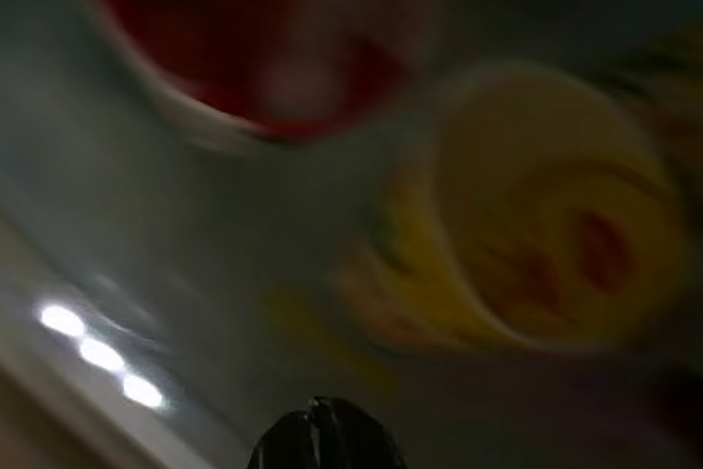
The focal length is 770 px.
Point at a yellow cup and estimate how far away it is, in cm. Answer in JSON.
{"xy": [442, 222], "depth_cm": 21.3}
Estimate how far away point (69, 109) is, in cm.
28.2
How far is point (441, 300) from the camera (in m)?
0.220
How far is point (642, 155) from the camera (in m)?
0.223
